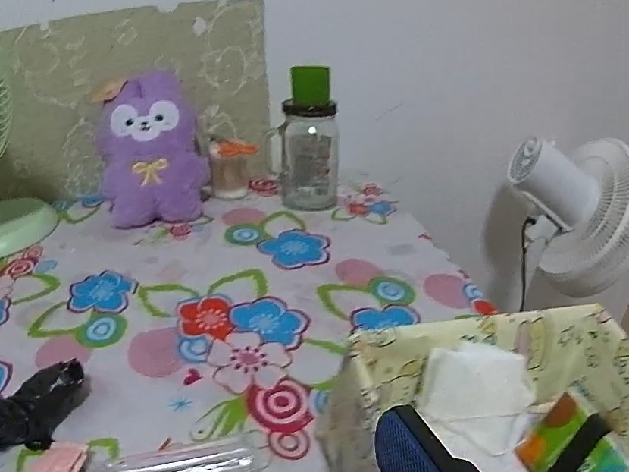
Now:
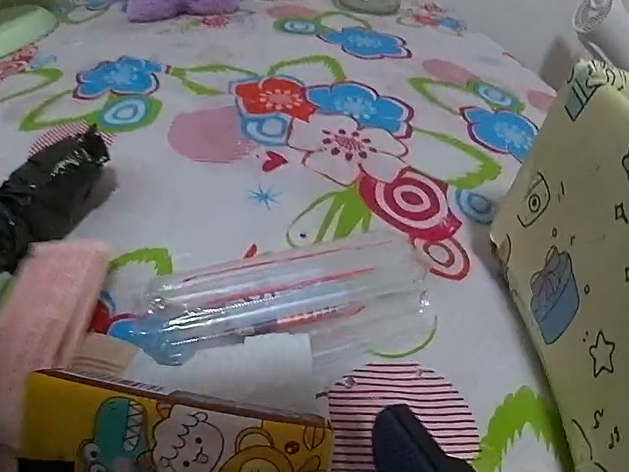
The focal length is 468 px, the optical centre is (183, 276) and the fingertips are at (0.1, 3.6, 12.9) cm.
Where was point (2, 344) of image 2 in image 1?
out of view
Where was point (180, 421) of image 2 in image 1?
out of view
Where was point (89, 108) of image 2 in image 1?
[77, 321]
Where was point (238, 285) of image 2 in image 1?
[150, 467]
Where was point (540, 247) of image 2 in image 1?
[335, 444]
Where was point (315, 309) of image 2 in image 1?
out of view
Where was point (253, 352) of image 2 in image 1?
out of view
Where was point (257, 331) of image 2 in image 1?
out of view
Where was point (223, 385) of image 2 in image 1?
out of view
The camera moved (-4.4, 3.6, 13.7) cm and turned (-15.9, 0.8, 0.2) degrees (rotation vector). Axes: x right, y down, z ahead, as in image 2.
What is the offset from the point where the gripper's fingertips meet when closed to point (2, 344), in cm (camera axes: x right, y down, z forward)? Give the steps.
Match in image 1: out of view, so can't triangulate
Depth by eye ≈ 15.5 cm
Right of the camera ≈ -6.4 cm
Down from the camera ≈ 2.4 cm
From the fingertips = (right, down, depth) - fingertips = (-6.4, 2.4, 15.5) - (0.1, 3.6, 12.9) = (-6.5, -1.2, 2.6) cm
Between the fingers? no
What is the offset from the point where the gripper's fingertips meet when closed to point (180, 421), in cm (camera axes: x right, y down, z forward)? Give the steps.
Match in image 1: out of view, so can't triangulate
Depth by eye ≈ 10.0 cm
Right of the camera = (x - centre x) · depth / focal length = (180 - 183) · 10.0 / 468 = -0.1 cm
Down from the camera = (y - centre y) · depth / focal length = (421 - 276) · 10.0 / 468 = 3.1 cm
From the fingertips = (right, down, depth) - fingertips = (-0.1, 3.1, 10.0) - (0.1, 3.6, 12.9) = (-0.2, -0.5, -2.9) cm
Between the fingers? maybe
